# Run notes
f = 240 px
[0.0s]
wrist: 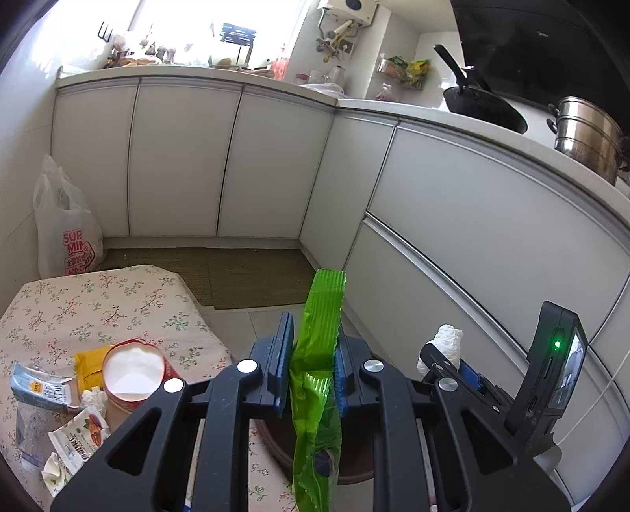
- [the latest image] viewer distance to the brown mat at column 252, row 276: 98.6 centimetres
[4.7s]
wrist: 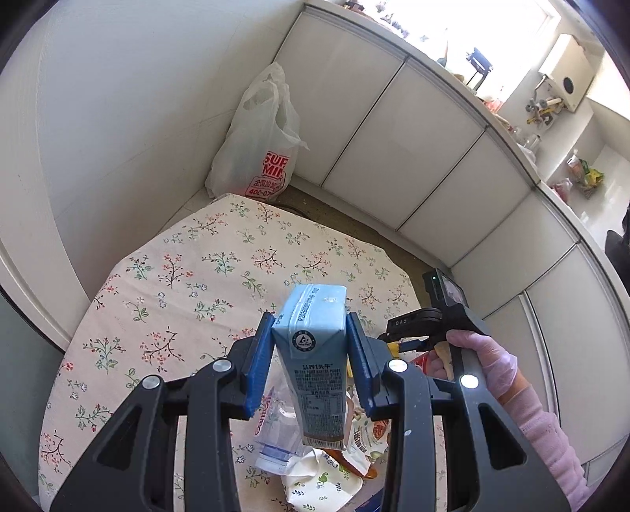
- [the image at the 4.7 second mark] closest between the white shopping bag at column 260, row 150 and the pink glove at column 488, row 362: the pink glove
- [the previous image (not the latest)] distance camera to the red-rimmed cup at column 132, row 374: 20.5 centimetres
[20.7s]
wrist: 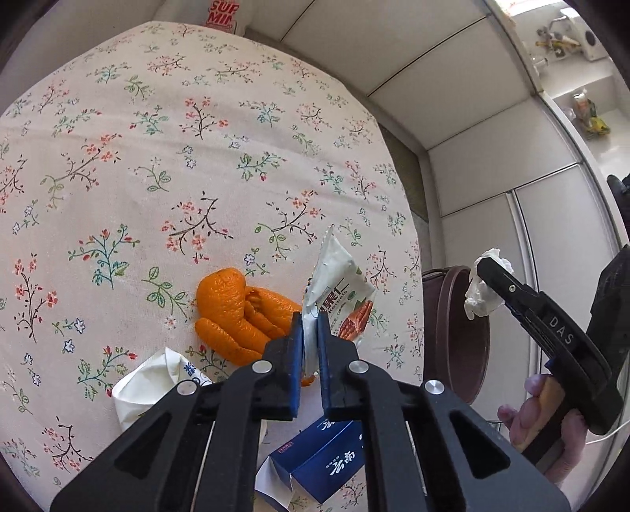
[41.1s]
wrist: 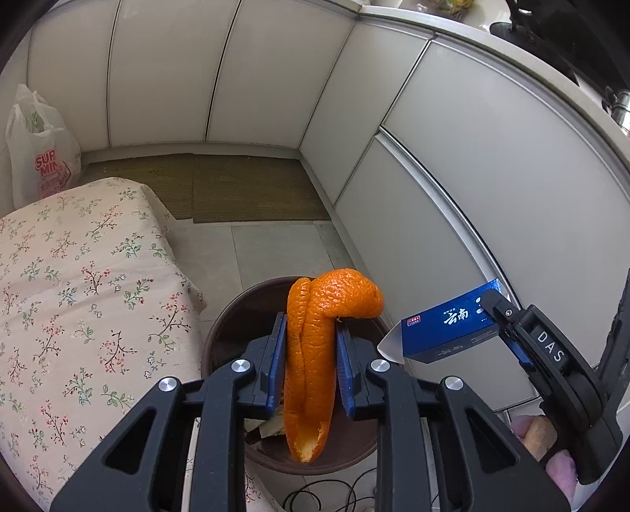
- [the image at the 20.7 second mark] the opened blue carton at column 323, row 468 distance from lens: 13.0 centimetres
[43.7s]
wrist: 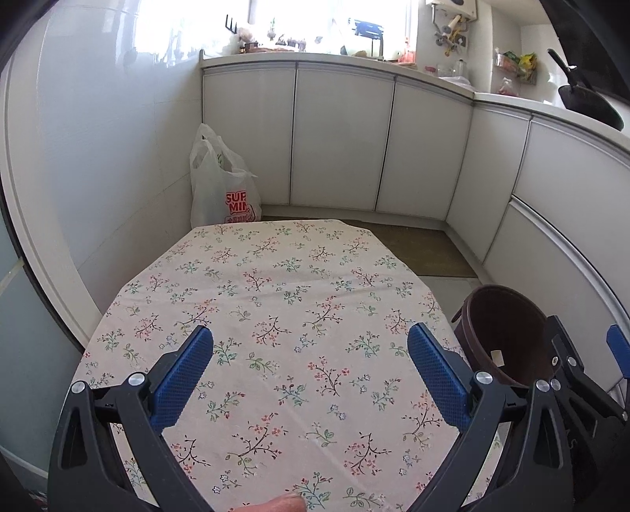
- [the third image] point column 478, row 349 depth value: 40.7 centimetres
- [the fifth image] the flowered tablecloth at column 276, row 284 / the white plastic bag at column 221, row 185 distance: 57.5 centimetres
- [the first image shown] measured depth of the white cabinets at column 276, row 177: 97.3 centimetres
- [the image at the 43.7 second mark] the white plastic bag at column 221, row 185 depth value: 82.2 centimetres
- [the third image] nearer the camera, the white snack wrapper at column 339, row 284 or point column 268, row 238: the white snack wrapper at column 339, row 284
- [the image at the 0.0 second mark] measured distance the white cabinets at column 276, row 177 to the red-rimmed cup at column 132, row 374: 90.9 centimetres
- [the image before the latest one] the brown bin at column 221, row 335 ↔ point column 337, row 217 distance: 65.9 centimetres
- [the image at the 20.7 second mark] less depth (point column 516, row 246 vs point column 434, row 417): point column 434, row 417
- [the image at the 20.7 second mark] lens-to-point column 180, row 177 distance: 16.7 centimetres
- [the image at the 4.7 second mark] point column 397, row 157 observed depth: 82.8 centimetres
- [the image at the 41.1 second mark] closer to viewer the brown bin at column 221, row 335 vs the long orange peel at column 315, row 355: the long orange peel
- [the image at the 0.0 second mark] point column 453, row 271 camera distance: 48.8 centimetres
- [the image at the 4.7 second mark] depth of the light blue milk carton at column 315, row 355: 10.5 centimetres
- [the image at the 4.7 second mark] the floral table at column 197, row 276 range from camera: 31.3 centimetres
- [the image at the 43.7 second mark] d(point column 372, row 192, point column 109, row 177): 101.4 centimetres
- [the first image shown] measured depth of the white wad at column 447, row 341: 20.1 centimetres
